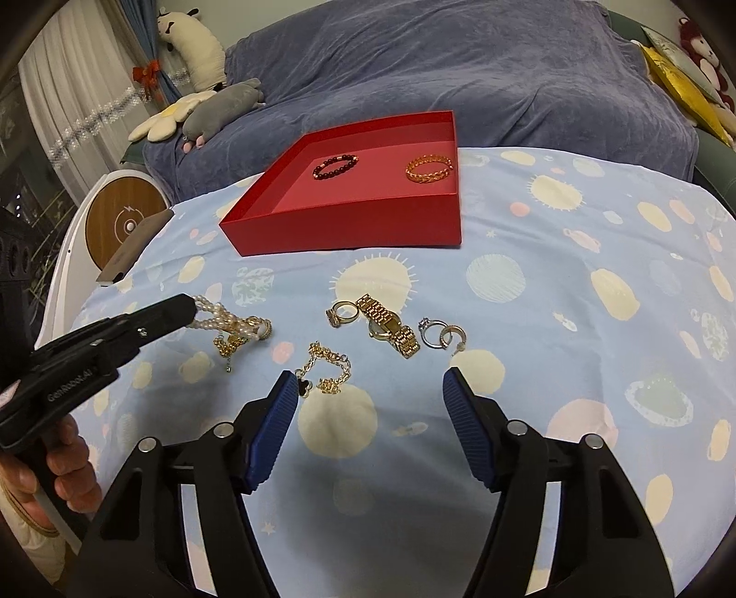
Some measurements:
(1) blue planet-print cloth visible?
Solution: yes
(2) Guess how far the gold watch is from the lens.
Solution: The distance between the lens and the gold watch is 19.4 cm.
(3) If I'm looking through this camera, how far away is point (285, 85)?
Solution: The scene depth at point (285, 85) is 103.1 cm.
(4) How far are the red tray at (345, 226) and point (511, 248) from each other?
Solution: The estimated distance from point (511, 248) to the red tray at (345, 226) is 14.0 cm.
